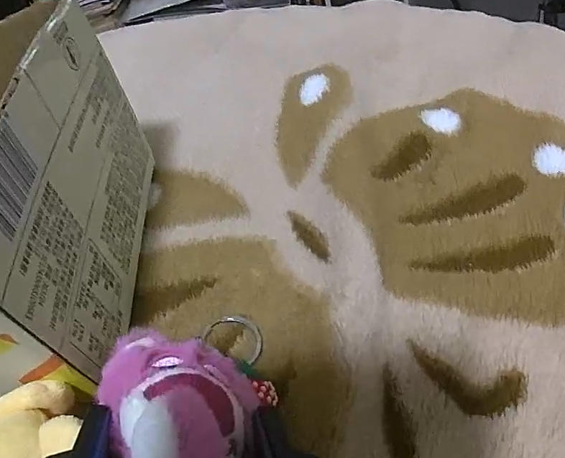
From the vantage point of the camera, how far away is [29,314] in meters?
0.107

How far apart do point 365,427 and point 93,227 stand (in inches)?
4.82

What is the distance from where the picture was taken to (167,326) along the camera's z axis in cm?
17.6

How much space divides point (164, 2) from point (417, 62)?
89.6cm

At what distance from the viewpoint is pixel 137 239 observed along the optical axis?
0.199m

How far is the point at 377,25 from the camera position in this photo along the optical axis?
35.0cm

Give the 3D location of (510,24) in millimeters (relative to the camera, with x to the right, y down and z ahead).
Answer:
(220, -194, 341)

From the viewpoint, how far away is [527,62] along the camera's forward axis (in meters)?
0.283

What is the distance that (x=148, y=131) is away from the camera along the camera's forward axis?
0.274m

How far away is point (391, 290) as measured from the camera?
0.576 feet

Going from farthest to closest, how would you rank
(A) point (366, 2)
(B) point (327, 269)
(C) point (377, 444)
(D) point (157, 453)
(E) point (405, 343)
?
(A) point (366, 2)
(B) point (327, 269)
(E) point (405, 343)
(C) point (377, 444)
(D) point (157, 453)

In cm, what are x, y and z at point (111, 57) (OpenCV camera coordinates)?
(-15.6, -17.4, 38.8)

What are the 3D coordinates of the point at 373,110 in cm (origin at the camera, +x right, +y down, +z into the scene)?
(5.4, -6.9, 24.9)

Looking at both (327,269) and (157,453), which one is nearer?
(157,453)

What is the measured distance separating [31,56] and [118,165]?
0.074 m

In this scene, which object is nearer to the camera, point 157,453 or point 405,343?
point 157,453

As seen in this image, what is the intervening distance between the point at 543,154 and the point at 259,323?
17.6 centimetres

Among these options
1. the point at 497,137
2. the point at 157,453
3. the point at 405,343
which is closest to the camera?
the point at 157,453

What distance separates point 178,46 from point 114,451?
0.362m

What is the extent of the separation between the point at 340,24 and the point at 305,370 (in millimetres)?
311

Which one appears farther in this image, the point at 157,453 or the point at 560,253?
the point at 560,253

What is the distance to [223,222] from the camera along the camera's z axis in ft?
0.691

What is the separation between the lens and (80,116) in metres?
0.152
